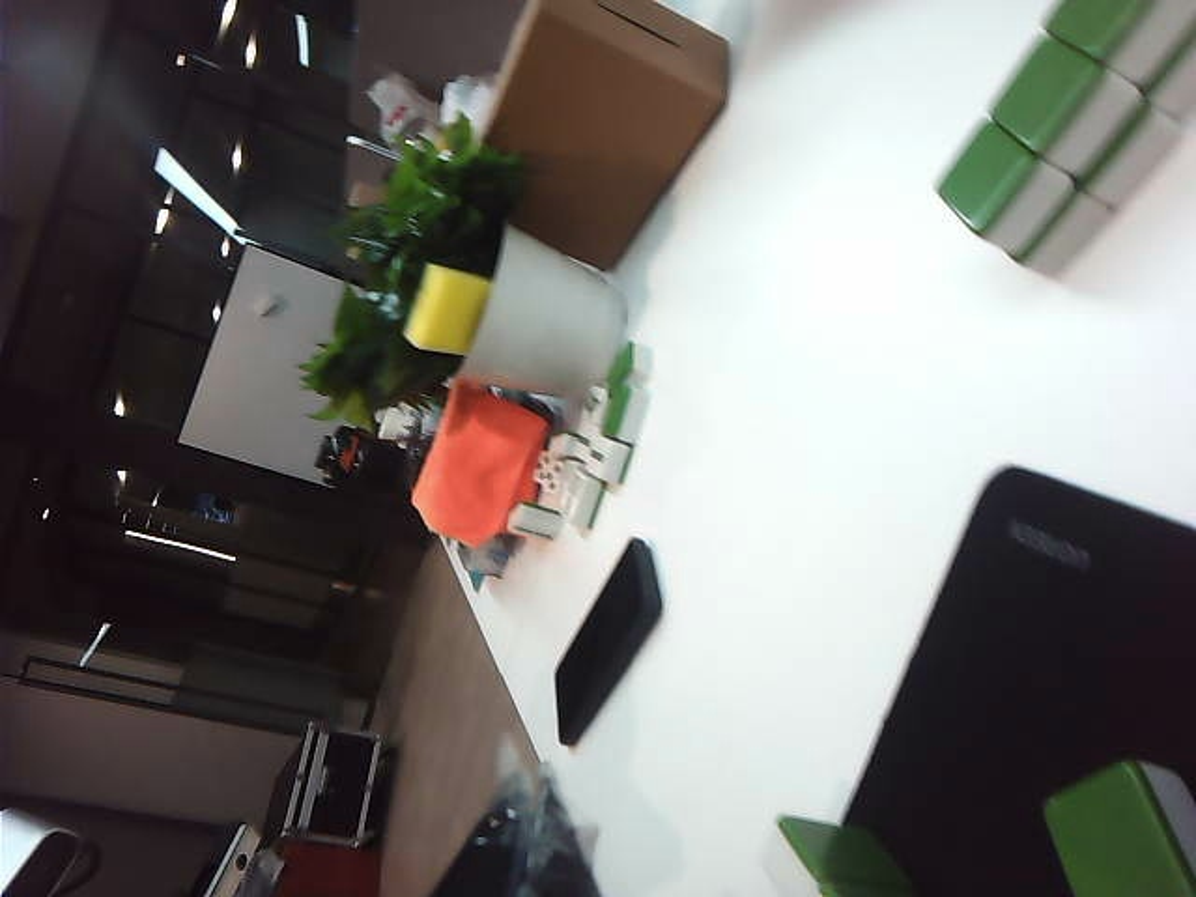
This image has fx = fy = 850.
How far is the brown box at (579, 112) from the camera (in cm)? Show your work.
Real size: about 17.9 cm
Opposite edges: (501, 73), (682, 163)
Size in the image = sqrt((682 - 501)^2 + (163 - 73)^2) = 202 px
Distance = focal length * real size / size in the image = 850 * 17.9 / 202 = 75.3 cm
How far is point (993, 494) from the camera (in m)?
0.328
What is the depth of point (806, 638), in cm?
41.3
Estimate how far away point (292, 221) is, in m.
4.291
